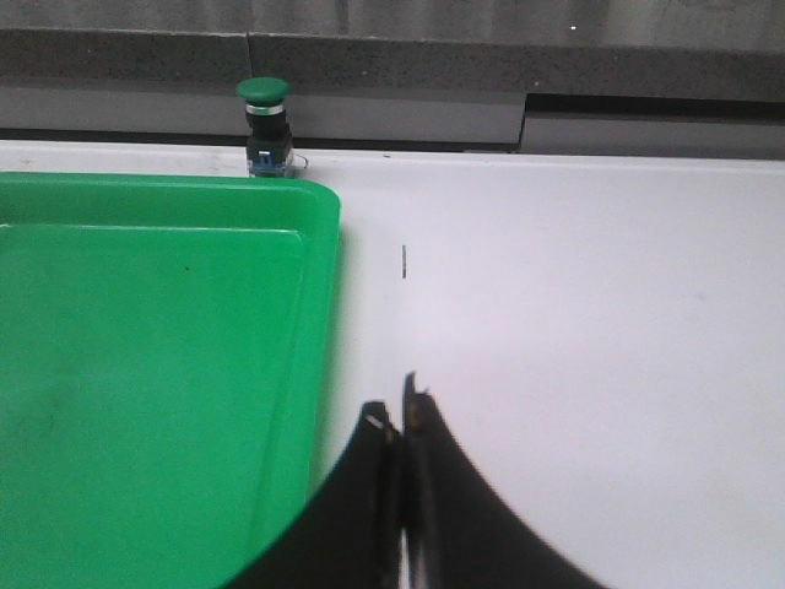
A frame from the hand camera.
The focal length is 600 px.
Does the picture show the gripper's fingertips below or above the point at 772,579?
above

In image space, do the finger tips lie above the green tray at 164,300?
no

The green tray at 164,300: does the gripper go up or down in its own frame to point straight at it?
down

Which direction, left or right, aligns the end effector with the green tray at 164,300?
left

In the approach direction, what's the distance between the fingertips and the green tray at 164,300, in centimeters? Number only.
22.8

